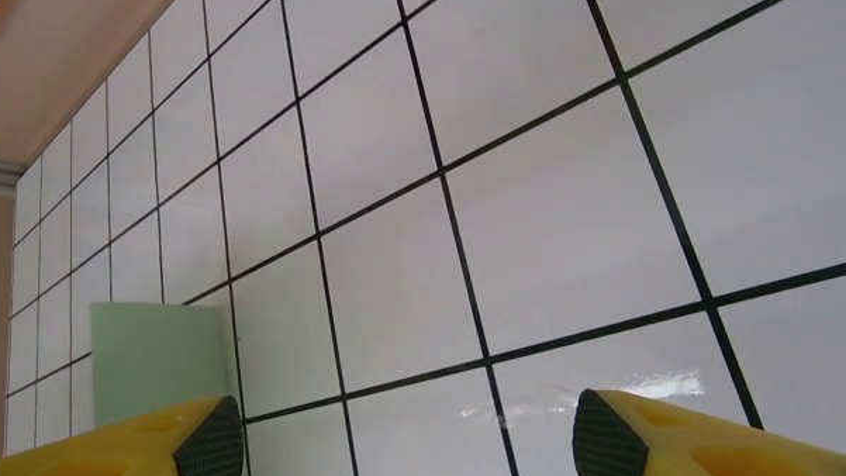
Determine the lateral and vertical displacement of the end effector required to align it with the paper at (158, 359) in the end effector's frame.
left: 163 millimeters, then down: 181 millimeters

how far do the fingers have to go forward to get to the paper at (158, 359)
224 millimeters

